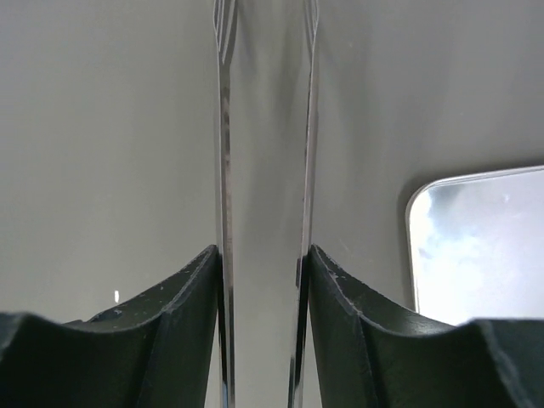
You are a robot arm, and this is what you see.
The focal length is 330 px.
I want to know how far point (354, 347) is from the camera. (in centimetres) Somewhere near 6.8 cm.
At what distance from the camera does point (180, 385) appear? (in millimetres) About 77 mm from the camera.
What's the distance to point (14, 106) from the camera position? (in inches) I'd say 7.7 in.
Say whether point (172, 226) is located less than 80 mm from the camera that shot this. no
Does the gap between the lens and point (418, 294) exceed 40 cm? no
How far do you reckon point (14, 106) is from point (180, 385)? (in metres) Straight line: 0.203 m.
